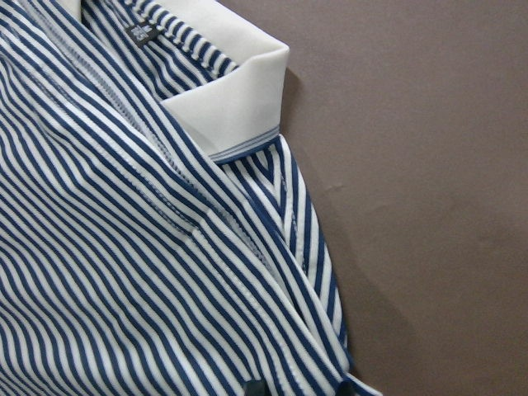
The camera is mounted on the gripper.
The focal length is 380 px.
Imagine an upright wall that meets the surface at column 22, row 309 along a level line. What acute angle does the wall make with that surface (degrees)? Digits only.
75
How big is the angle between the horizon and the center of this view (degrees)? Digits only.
72
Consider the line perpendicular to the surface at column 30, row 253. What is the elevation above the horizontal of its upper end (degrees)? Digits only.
84
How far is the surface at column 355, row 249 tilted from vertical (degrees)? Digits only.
90
